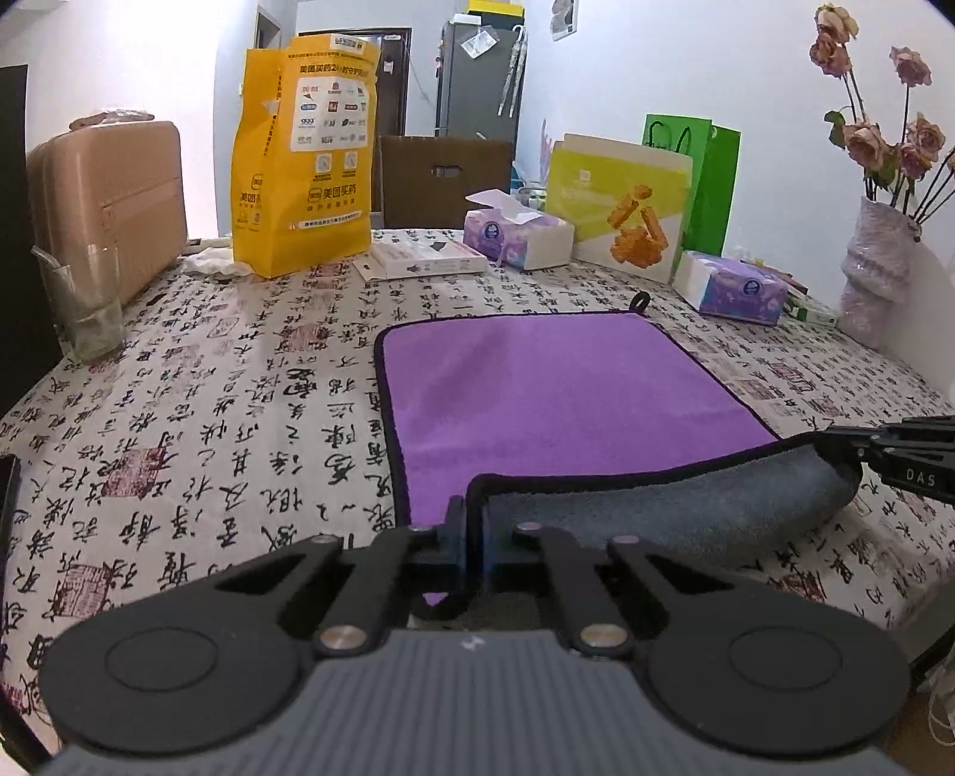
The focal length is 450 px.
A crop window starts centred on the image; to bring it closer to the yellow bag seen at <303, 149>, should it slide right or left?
Left.

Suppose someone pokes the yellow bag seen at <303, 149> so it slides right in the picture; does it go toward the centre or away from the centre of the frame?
Toward the centre.

